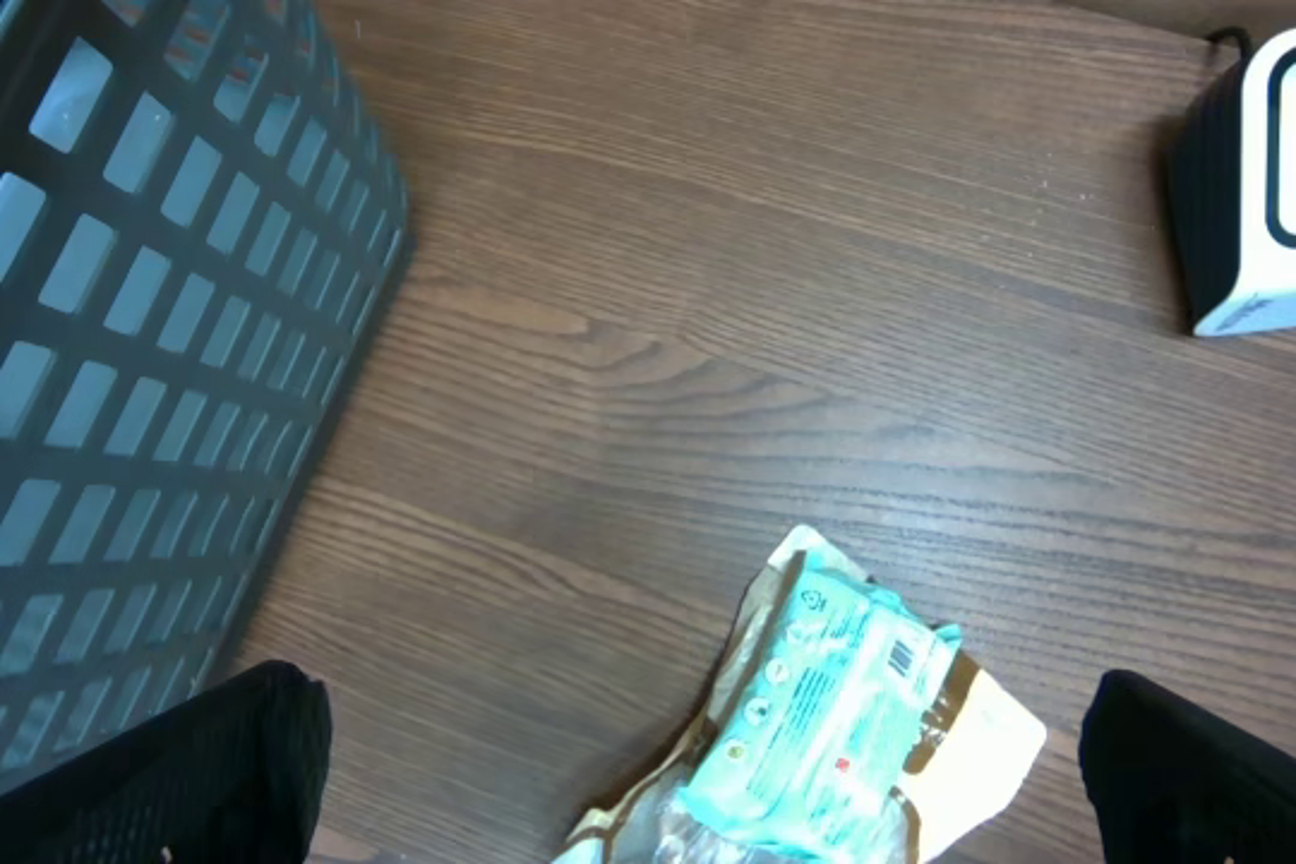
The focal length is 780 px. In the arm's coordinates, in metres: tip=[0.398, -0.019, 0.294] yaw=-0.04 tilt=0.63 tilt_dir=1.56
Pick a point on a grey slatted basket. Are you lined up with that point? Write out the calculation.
Grey slatted basket: pixel (166, 202)
Where the gripper would land, going straight down: (696, 606)
Offset right in the image ~ -0.156 m
Offset up in the image ~ 0.122 m
Image right, in the arm's axes = (cos(yaw), sin(yaw)) = (cos(-0.04), sin(-0.04)) = (0.999, -0.040)
Image up, in the arm's axes = (-sin(yaw), cos(yaw)) = (0.040, 0.999)
Move = offset right * image right + offset up * image up = -0.156 * (0.999, -0.040) + 0.122 * (0.040, 0.999) = (-0.151, 0.128) m
Target = tip + move = (0.398, -0.019) + (-0.151, 0.128) = (0.247, 0.109) m
Length of the move = sqrt((-0.151)**2 + 0.128**2) = 0.198 m
Lined up (within 0.02 m)? 0.198 >= 0.02, so no
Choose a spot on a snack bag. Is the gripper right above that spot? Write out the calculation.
Snack bag: pixel (860, 745)
Where the gripper would land, going straight down: (696, 606)
Offset right in the image ~ 0.070 m
Offset up in the image ~ -0.055 m
Image right, in the arm's axes = (cos(yaw), sin(yaw)) = (cos(-0.04), sin(-0.04)) = (0.999, -0.040)
Image up, in the arm's axes = (-sin(yaw), cos(yaw)) = (0.040, 0.999)
Move = offset right * image right + offset up * image up = 0.070 * (0.999, -0.040) + (-0.055) * (0.040, 0.999) = (0.068, -0.058) m
Target = tip + move = (0.398, -0.019) + (0.068, -0.058) = (0.466, -0.077) m
Length of the move = sqrt(0.068**2 + (-0.058)**2) = 0.089 m
Lined up (within 0.02 m)? 0.089 >= 0.02, so no
